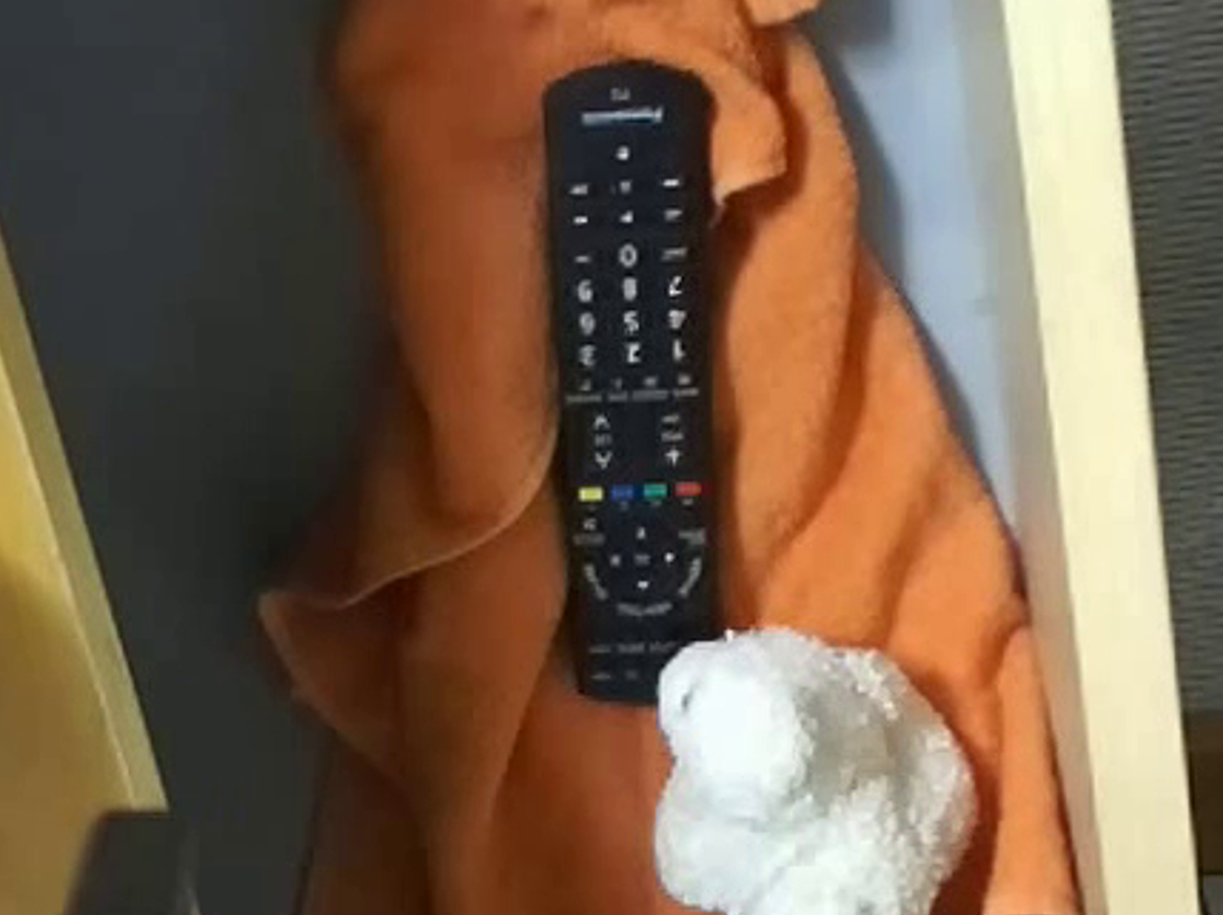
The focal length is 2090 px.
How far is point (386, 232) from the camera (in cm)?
68.4
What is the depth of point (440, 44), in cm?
65.7
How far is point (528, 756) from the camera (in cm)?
73.5
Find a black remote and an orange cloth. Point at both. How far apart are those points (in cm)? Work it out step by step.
Black remote: pixel (631, 377), depth ≈ 67.8 cm
Orange cloth: pixel (480, 887), depth ≈ 76.0 cm
Offset across the image ≈ 18.0 cm
Depth offset = 76.0 - 67.8 = 8.2 cm
Straight-line distance = √(offset across the image² + depth offset²) = √(18.0² + 8.2²) = 19.8 cm
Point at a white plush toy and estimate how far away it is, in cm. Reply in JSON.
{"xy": [828, 887], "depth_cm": 66.0}
